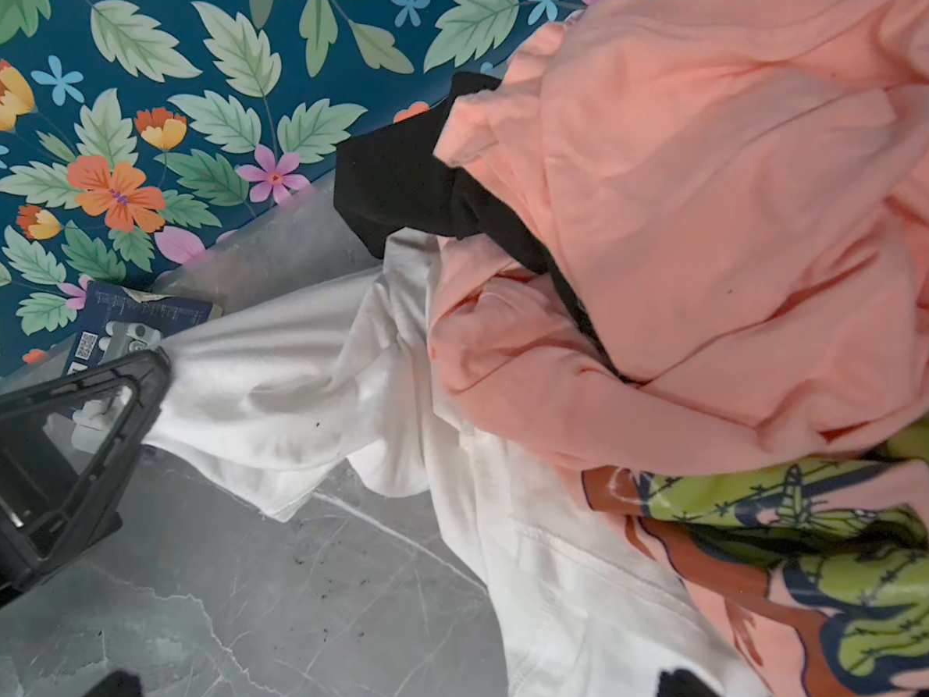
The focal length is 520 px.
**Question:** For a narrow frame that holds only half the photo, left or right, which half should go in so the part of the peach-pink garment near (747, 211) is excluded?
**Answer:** left

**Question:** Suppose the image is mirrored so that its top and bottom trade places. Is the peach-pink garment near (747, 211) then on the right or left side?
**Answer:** right

